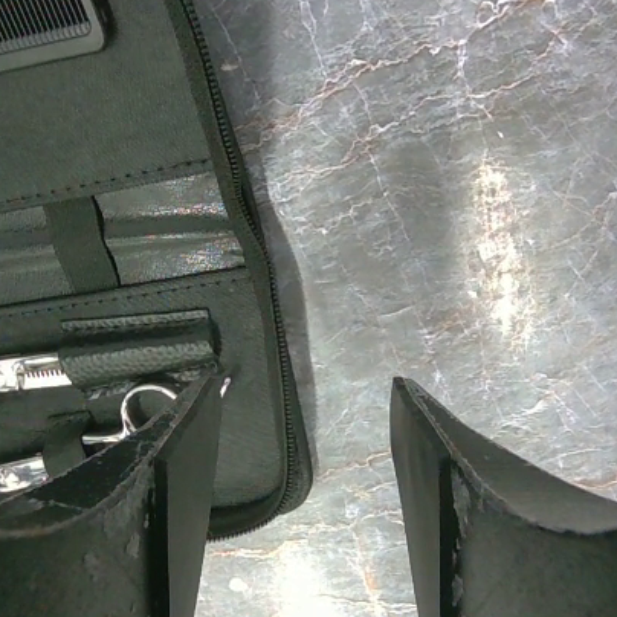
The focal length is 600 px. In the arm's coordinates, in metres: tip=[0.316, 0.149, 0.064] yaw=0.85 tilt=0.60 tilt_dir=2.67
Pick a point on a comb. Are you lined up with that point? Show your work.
Comb: at (2, 9)
Where the gripper would land if lowered vertically: (332, 325)
Error right in the image ≈ -0.082 m
Error up in the image ≈ 0.094 m
Image right, in the arm's axes = (cos(yaw), sin(yaw)) = (cos(0.85), sin(0.85)) = (0.660, 0.751)
Image up, in the arm's axes = (-sin(yaw), cos(yaw)) = (-0.751, 0.660)
Move = error right * image right + error up * image up = -0.082 * (0.660, 0.751) + 0.094 * (-0.751, 0.660) = (-0.125, 0.000) m
Target = tip + move = (0.316, 0.149) + (-0.125, 0.000) = (0.191, 0.149) m
Length of the move = sqrt((-0.125)^2 + 0.000^2) = 0.125 m
Lined up (within 0.02 m)? 0.125 >= 0.02, so no
